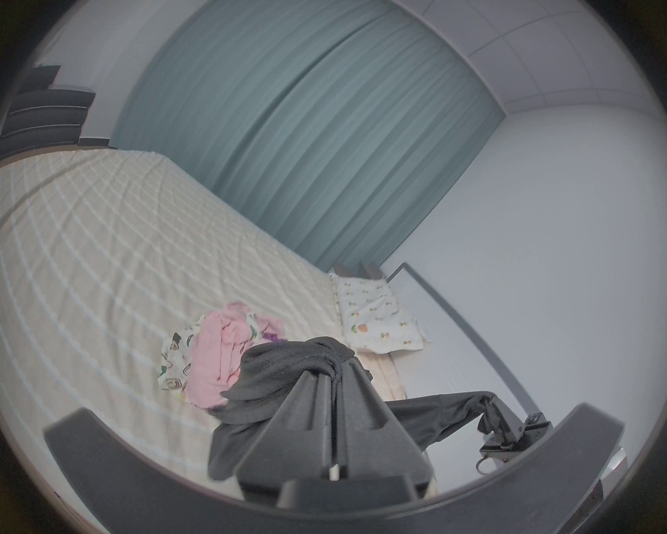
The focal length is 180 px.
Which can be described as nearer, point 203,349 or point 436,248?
point 203,349

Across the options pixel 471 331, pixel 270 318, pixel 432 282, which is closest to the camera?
pixel 270 318

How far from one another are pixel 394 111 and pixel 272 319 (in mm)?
1727

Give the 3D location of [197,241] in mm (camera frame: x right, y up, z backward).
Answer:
(-543, 102, -622)

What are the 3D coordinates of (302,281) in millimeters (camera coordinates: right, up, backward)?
(-169, -84, -1002)

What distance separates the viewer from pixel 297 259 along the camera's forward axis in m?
1.208

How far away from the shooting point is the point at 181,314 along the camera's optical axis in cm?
37.6

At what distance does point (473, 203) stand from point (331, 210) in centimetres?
112.2

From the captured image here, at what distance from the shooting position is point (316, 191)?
1.396 meters

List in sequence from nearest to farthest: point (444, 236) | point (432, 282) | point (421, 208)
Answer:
point (432, 282) < point (444, 236) < point (421, 208)

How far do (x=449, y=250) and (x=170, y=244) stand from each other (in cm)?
147.7

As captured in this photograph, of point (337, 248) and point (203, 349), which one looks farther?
point (337, 248)

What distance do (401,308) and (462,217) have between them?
0.821 metres

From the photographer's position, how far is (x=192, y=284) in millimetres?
472

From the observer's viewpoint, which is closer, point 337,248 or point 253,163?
point 253,163

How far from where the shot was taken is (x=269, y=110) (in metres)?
1.103

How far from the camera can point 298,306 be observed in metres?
0.787

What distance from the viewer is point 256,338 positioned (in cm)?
40.5

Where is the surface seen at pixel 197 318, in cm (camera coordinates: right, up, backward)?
(-36.0, -13.9, -40.2)

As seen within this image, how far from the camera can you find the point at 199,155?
1166 millimetres

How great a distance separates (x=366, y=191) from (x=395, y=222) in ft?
1.299

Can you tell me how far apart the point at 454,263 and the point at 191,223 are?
1428mm

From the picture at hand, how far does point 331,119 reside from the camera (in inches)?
46.10
